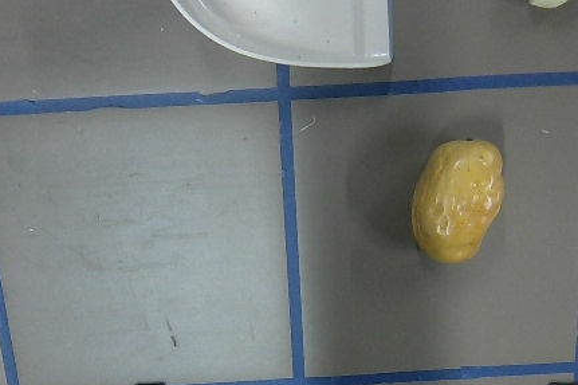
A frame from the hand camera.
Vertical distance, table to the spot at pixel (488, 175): 4.6 cm.
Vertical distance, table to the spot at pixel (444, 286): 0.0 cm.
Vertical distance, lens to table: 48.8 cm.
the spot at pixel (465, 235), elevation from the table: 4.7 cm.
